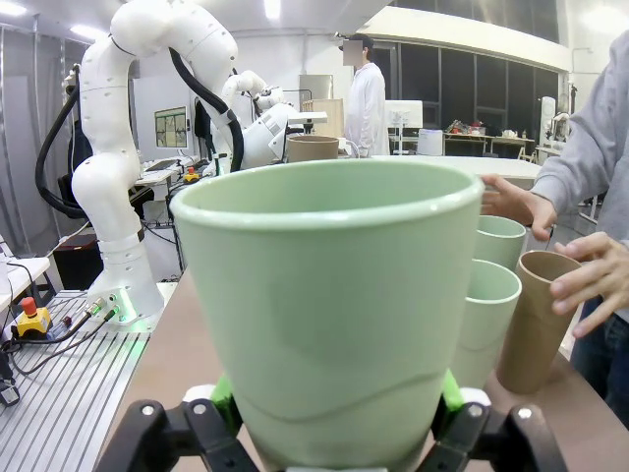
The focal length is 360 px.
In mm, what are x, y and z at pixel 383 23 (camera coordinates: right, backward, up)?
(1233, -5233, 3962)

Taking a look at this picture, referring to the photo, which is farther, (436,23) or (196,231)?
(436,23)

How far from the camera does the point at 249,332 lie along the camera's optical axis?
0.240 ft

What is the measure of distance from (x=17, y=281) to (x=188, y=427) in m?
1.04

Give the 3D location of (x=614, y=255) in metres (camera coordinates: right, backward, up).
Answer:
(0.297, -0.256, -0.007)

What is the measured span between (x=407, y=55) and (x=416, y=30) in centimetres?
53.9

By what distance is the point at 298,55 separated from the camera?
5.32 m

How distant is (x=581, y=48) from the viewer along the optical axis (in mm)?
4764

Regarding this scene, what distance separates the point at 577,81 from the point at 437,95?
321.1cm

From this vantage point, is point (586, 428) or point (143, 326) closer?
point (586, 428)

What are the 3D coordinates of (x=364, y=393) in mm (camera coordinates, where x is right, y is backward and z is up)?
(12, -76, -34)

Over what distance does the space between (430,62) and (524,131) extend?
104.48 inches

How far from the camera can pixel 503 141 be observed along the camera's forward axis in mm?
6474

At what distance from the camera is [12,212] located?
2.93m

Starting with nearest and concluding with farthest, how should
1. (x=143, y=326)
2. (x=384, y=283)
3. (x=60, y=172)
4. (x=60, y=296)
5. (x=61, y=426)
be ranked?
(x=384, y=283) < (x=61, y=426) < (x=143, y=326) < (x=60, y=296) < (x=60, y=172)

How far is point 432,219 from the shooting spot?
6.2cm

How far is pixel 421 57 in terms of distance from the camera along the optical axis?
5.76 metres

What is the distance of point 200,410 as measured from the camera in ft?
0.31

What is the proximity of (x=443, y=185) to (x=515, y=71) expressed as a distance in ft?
26.32

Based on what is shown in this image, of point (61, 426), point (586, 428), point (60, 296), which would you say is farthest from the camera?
point (60, 296)

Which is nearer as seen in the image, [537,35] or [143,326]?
[143,326]

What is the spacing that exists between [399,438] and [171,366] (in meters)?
0.43

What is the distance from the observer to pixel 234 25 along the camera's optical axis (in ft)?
15.76
